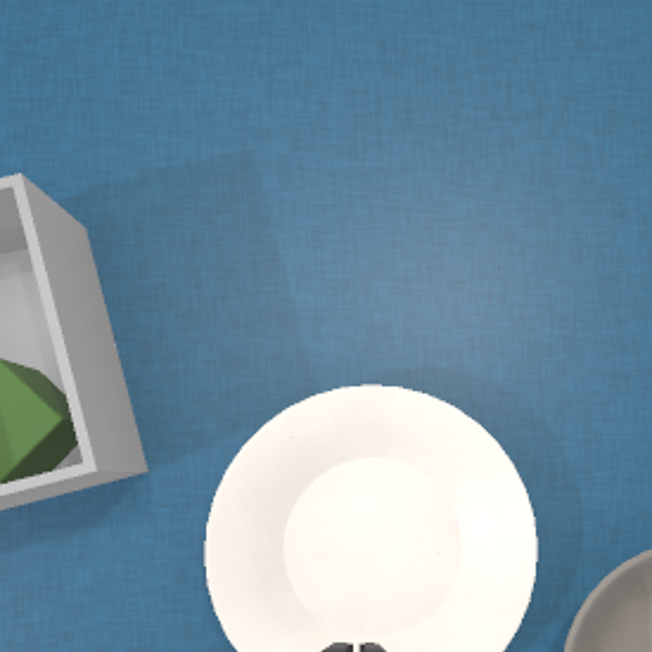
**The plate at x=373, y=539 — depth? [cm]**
It's about 35.5 centimetres away.

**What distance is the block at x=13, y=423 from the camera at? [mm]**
It's about 341 millimetres away.

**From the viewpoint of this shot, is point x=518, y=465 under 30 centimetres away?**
no

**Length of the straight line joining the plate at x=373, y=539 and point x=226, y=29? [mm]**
approx 283 millimetres

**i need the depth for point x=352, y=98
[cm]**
Around 41.0 centimetres.

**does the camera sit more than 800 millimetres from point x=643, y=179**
no

